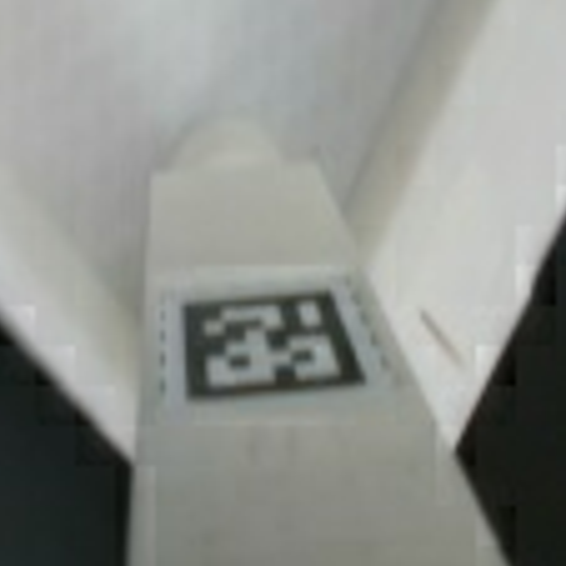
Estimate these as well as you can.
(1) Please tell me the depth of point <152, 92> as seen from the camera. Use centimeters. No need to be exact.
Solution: 17
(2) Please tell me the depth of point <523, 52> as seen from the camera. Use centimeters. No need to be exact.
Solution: 15
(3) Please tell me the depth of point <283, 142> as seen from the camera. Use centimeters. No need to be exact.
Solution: 18
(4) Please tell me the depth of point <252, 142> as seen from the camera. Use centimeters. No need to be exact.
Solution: 17
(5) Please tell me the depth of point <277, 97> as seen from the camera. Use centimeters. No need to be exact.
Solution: 17
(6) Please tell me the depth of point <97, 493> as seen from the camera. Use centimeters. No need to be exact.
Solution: 18
